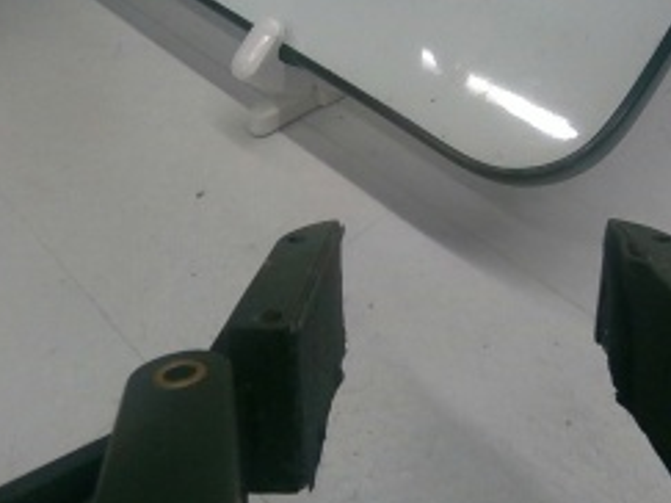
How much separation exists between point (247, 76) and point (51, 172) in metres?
0.08

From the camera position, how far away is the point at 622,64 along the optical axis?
0.14m

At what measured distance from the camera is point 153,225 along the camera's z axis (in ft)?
0.65

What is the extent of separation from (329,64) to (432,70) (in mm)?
36

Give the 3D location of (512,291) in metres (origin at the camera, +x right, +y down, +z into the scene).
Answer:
(0.051, 0.011, 0.167)

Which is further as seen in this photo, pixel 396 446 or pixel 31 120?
pixel 31 120

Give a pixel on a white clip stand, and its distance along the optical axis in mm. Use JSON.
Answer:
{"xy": [269, 76], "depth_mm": 199}

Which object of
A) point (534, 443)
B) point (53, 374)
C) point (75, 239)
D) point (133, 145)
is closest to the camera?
point (534, 443)

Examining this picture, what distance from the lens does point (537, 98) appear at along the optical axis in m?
0.15

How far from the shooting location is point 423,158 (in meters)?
0.20

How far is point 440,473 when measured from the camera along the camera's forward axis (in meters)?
0.14

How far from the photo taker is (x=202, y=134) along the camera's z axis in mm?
222

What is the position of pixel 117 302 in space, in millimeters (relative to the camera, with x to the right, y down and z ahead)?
(-60, 14, 179)

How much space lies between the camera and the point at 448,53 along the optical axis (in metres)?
0.17

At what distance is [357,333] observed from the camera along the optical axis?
16.4cm

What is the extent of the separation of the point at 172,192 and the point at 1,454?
88 mm

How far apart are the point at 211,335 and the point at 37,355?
45 millimetres
